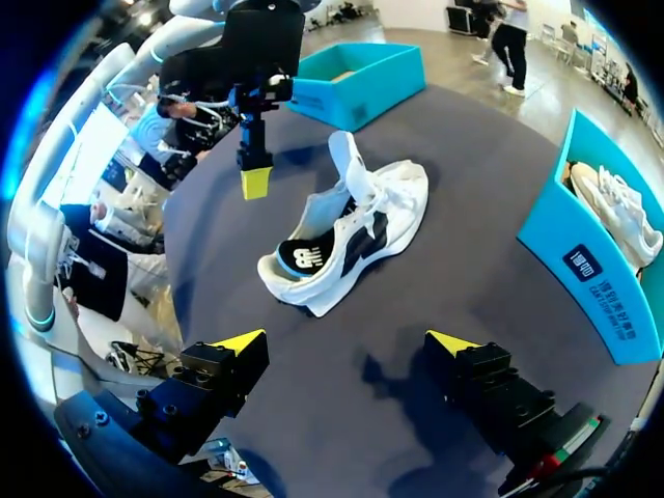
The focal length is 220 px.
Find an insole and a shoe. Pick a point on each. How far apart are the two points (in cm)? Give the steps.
Insole: pixel (301, 256), depth ≈ 27.5 cm
Shoe: pixel (363, 222), depth ≈ 26.0 cm
Difference in the image plane ≈ 8.8 cm
Depth difference = 27.5 − 26.0 = 1.5 cm
Distance = √(difference in the image plane² + depth difference²) = √(8.8² + 1.5²) = 8.9 cm
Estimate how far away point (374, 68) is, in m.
0.347
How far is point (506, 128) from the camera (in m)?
0.345
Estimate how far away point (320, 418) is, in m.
0.259
